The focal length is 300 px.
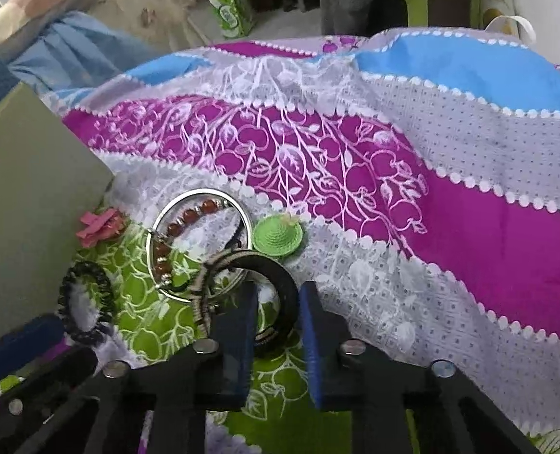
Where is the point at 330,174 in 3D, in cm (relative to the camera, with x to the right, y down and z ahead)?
(2.8, -2.9, 15.9)

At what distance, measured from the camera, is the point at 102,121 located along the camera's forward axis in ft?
0.769

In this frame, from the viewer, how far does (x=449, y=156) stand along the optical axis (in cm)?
14.1

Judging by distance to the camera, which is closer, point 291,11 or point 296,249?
point 296,249

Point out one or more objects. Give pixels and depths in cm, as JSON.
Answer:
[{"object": "small green hat", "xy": [278, 234], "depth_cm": 14.7}, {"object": "bedspread", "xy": [493, 230], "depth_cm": 12.2}]

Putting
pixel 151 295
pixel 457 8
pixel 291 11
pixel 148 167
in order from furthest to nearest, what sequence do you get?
pixel 291 11, pixel 457 8, pixel 148 167, pixel 151 295

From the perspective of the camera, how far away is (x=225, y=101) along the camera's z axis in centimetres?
19.6

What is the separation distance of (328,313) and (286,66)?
15.9 centimetres

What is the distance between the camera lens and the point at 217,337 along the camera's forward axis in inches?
3.38

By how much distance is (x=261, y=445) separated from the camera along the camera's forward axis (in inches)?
4.11

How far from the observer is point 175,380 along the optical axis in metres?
0.066

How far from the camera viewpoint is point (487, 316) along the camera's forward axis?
106 millimetres

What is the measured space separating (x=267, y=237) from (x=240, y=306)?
5.2 cm

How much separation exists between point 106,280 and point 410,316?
0.167 meters

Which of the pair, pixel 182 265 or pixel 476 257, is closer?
pixel 476 257

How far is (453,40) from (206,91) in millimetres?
193

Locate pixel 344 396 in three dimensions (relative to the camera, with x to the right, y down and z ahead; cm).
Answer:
(1.7, 4.4, 6.7)

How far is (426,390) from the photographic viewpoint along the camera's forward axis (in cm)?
6.3
